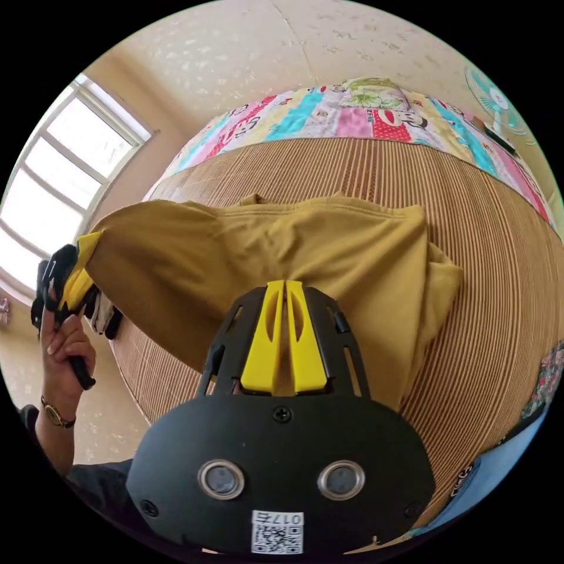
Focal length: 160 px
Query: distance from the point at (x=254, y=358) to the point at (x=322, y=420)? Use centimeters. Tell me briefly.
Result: About 3.9 cm, straight-line.
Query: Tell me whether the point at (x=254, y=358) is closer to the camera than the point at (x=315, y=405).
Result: no
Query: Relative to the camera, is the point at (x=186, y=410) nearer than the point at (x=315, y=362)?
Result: yes
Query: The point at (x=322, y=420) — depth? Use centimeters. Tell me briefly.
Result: I'd say 4.2 cm.
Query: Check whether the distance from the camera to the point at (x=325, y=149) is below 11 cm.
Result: no
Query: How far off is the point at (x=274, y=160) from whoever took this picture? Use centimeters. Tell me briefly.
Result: That's 32.1 cm.
